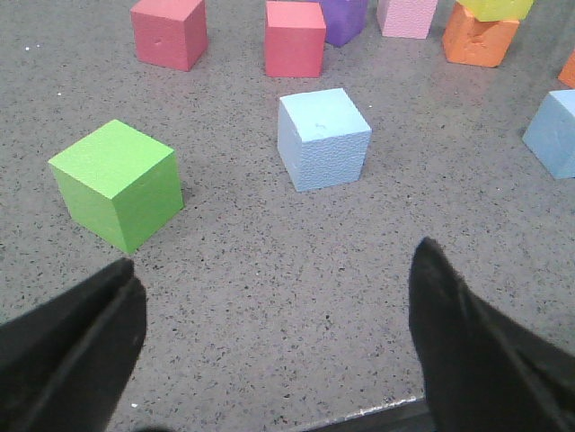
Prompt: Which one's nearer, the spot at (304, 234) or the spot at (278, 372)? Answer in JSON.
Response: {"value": "spot at (278, 372)"}

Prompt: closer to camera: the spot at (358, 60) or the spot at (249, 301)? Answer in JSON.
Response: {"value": "spot at (249, 301)"}

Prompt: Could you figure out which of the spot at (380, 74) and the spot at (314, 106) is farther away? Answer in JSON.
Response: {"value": "spot at (380, 74)"}

